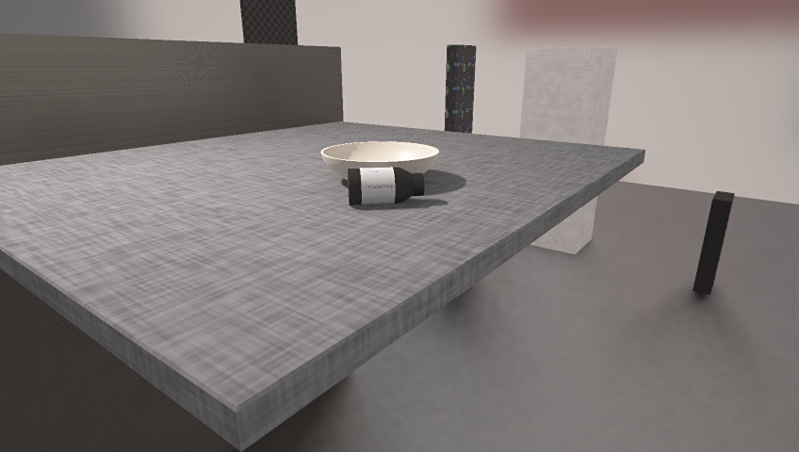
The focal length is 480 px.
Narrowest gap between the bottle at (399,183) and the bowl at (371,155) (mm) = 19
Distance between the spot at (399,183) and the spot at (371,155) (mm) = 224
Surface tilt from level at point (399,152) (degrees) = 59
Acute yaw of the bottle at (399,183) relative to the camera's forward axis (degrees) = 82
